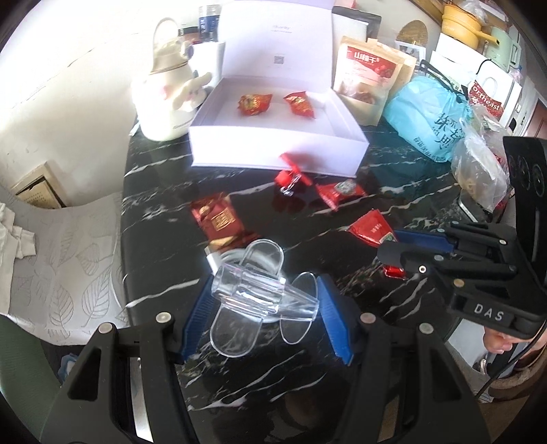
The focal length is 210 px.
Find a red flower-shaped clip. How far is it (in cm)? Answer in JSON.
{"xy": [285, 179], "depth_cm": 22.9}
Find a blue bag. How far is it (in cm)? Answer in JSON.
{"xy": [426, 111], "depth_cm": 28.0}
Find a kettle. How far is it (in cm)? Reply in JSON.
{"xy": [168, 96], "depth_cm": 21.5}
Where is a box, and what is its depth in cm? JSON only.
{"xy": [274, 53], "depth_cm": 31.9}
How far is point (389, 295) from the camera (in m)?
0.17
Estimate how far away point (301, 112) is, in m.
0.35
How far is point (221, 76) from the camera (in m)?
0.34
